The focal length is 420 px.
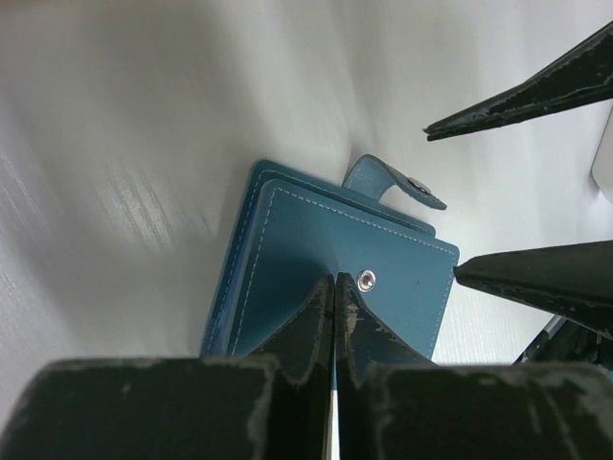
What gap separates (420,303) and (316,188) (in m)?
0.071

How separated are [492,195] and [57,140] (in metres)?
0.214

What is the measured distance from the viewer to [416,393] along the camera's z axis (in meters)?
0.031

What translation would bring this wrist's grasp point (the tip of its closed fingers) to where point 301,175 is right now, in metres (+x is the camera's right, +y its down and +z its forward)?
(-0.012, -0.039, 0.007)

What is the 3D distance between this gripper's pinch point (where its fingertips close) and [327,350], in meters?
0.065

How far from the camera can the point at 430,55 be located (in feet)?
0.632

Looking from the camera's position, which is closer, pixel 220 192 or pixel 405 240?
pixel 220 192

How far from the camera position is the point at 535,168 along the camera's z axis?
0.860ft

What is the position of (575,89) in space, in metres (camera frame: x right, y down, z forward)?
(0.062, -0.033, 0.091)

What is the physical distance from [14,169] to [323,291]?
3.42 inches

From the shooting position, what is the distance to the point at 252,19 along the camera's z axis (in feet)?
0.466

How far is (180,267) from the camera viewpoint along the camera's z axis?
139 mm

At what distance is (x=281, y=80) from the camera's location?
151 mm

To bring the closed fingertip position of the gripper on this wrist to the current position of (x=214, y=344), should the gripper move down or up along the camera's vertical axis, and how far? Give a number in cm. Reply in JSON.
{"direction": "down", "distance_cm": 2.0}

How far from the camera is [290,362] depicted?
74mm

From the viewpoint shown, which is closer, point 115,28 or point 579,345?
point 115,28

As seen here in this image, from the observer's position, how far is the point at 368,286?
165 mm

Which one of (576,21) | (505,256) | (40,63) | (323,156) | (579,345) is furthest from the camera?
(579,345)

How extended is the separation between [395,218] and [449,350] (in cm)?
9.7

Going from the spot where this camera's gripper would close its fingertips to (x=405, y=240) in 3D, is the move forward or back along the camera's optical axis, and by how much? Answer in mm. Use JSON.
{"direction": "forward", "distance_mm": 22}

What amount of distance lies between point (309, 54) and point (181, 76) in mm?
50

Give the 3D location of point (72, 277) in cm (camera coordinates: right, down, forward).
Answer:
(-6.6, 1.3, 12.2)

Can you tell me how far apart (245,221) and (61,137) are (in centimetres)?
5.8

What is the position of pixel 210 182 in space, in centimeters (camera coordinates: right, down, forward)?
(-3.2, -1.6, 14.1)

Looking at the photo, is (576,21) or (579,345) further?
(579,345)

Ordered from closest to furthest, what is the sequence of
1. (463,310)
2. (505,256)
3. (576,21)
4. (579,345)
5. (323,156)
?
1. (505,256)
2. (323,156)
3. (463,310)
4. (576,21)
5. (579,345)

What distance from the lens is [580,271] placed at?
0.109m
